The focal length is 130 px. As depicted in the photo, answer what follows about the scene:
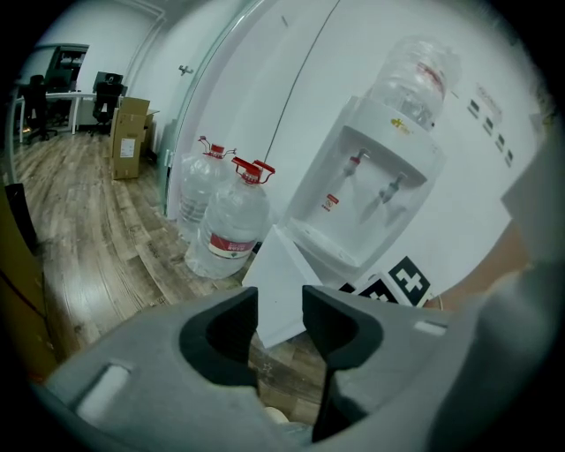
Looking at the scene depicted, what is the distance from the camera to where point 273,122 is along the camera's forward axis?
58.1 cm

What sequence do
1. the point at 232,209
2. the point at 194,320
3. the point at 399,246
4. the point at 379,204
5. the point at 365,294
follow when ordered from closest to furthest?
the point at 194,320 < the point at 365,294 < the point at 379,204 < the point at 232,209 < the point at 399,246

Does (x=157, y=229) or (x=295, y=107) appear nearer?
(x=295, y=107)

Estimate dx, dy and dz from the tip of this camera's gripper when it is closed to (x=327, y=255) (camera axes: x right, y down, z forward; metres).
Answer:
(0.112, 0.033, 0.227)

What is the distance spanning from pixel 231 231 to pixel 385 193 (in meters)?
0.484

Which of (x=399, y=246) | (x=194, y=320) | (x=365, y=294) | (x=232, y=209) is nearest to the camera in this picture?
(x=194, y=320)

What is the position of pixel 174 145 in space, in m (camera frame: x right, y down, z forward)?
(-0.548, -0.399, 0.510)

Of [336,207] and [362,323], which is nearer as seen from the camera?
[362,323]

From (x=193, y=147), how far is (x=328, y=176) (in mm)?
684

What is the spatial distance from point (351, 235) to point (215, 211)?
45.4 cm

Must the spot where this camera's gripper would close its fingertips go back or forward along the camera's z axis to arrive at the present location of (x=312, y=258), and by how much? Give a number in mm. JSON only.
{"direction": "forward", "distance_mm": 278}

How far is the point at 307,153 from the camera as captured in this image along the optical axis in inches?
22.41

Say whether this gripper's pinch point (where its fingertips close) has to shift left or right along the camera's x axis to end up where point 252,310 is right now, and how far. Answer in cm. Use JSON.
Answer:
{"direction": "left", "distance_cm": 2.8}

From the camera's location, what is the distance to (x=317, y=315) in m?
0.074

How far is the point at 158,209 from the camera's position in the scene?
702 mm

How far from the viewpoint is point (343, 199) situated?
1.125 ft

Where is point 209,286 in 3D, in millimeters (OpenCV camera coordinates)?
(-327, 288, 527)

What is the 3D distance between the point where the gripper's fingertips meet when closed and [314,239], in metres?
0.252

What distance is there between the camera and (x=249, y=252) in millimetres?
613

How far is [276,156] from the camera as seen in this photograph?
627mm

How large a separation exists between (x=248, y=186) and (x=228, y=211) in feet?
0.372

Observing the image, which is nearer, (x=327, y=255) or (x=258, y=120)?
(x=327, y=255)

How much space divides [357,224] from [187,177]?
694 mm

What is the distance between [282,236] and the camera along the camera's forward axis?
40.4cm

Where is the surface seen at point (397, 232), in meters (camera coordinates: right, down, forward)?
(0.302, 0.025, 0.281)

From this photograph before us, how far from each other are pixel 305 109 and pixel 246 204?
535mm

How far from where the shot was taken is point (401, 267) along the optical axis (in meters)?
0.129
